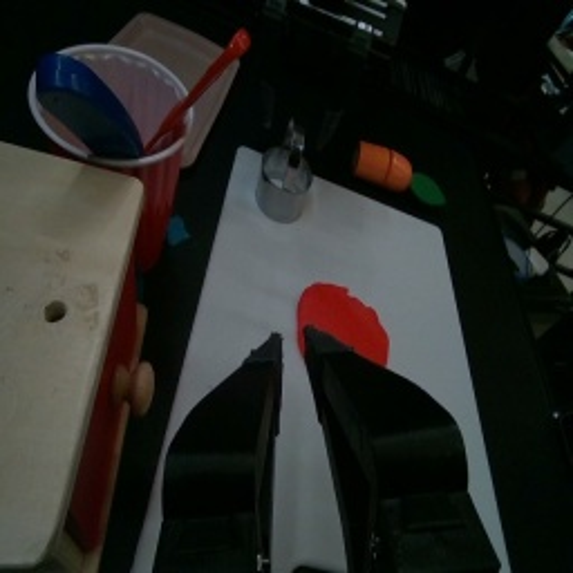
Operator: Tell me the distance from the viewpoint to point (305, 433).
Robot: Approximately 27.5 cm.
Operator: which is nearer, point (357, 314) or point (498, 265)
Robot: Looks like point (357, 314).
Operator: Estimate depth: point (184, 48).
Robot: About 47.7 cm.
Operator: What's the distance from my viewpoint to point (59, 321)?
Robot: 15.9 cm from the camera.
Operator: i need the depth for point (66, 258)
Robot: That's 17.4 cm.
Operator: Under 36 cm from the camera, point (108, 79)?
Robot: yep
